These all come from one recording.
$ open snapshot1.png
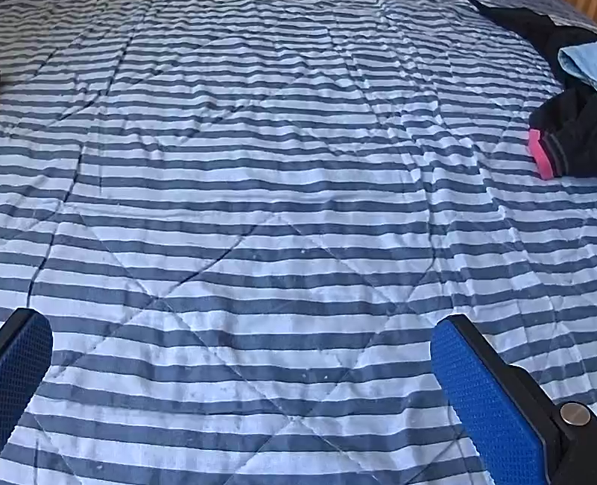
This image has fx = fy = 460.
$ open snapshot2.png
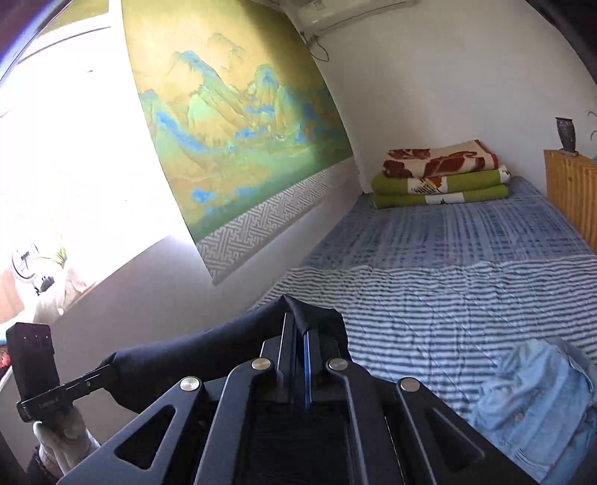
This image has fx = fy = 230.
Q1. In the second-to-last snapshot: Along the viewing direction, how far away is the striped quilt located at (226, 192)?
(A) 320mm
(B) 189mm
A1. (A) 320mm

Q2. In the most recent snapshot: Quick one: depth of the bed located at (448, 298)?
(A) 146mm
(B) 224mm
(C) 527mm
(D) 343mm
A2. (C) 527mm

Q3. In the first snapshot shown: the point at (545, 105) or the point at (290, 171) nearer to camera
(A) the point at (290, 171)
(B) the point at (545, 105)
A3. (A) the point at (290, 171)

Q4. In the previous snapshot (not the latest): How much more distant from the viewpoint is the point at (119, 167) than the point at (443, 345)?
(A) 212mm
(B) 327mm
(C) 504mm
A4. (A) 212mm

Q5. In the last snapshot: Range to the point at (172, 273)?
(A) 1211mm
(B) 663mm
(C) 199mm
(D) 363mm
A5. (B) 663mm

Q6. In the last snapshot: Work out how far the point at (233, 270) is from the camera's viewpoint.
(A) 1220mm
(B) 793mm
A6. (B) 793mm

